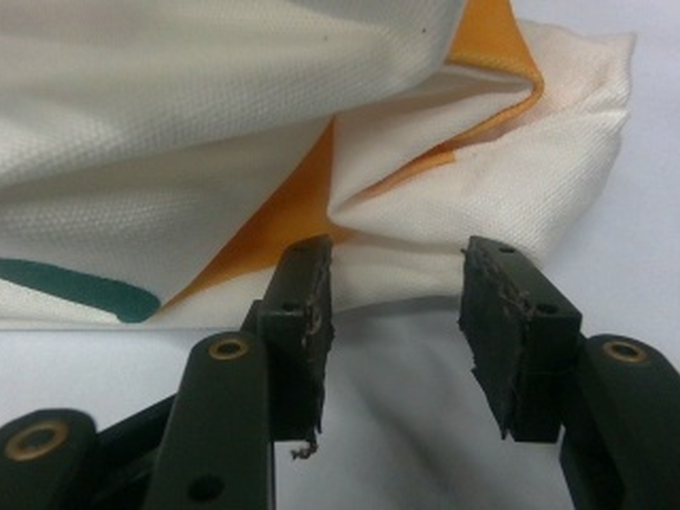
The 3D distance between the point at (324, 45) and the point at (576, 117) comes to 6.5 cm.
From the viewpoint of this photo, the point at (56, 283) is 9.4 cm away.
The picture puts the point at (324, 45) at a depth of 7.2 cm.
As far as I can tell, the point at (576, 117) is 10.3 cm from the camera.
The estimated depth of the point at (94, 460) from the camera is 5.7 cm.
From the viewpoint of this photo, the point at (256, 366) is 6.4 cm away.
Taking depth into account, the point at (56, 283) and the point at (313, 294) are 5.5 cm apart.
